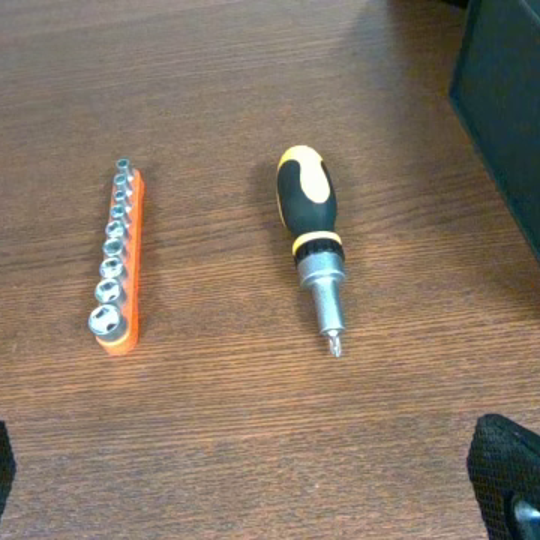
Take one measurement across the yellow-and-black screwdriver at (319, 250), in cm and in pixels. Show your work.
Physical size ≈ 2.3 cm
Opposite edges: (294, 257), (340, 245)
Size in pixels = sqrt((340 - 294)^2 + (257 - 245)^2) = 48 px
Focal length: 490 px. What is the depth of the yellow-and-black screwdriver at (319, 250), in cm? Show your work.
Distance = focal length * physical size / size in pixels = 490 * 2.3 / 48 = 23.5 cm
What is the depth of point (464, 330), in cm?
22.5
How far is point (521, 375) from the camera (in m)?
0.210
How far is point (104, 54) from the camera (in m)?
0.400
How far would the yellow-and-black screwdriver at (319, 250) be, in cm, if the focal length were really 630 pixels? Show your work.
Distance = focal length * physical size / size in pixels = 630 * 2.3 / 48 = 30.2 cm
